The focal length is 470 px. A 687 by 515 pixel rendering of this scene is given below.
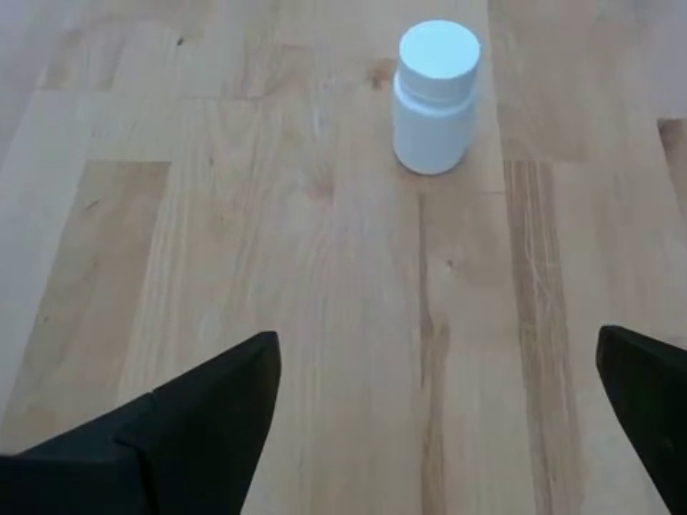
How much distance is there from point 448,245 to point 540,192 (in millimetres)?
61

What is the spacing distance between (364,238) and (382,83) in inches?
4.16

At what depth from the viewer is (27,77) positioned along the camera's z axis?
30.8 cm

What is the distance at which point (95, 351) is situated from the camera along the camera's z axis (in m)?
0.23

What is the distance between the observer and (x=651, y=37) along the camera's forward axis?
0.28 meters

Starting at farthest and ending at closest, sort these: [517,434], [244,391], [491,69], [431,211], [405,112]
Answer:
1. [491,69]
2. [431,211]
3. [405,112]
4. [517,434]
5. [244,391]

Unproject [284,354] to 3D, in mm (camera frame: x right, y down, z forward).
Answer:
(-27, 45, 222)

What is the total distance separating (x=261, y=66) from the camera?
11.67 inches

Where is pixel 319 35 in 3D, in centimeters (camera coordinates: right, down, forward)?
(-1.5, -14.4, 30.3)

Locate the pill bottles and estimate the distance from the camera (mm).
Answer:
(435,97), 202 mm

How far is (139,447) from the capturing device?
0.06 m

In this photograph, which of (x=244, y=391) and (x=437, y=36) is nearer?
(x=244, y=391)

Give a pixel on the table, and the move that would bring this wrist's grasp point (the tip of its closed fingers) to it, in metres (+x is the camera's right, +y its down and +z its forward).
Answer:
[289, 315], offset (-0.047, 0.008, 0.121)

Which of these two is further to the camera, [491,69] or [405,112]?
[491,69]

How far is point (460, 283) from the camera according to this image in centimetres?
22.7

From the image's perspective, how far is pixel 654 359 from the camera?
3.13 inches

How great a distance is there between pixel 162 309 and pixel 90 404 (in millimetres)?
51

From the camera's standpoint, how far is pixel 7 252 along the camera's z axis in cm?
25.8

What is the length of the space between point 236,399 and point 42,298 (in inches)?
8.11
